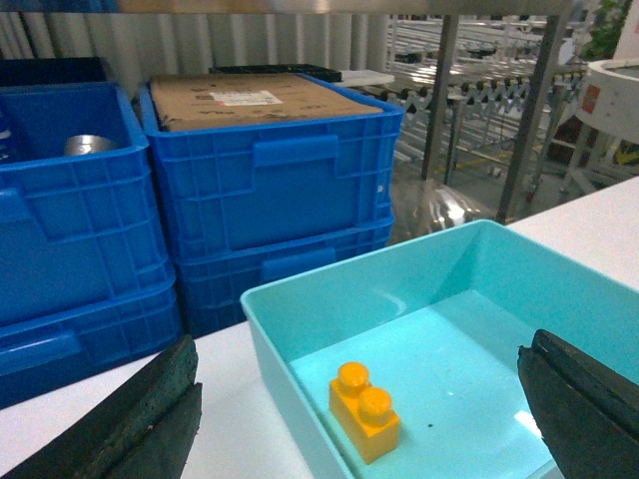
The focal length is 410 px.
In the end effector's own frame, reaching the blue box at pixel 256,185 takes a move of 9.2 cm to the left, 10.9 cm down and 38.1 cm forward.
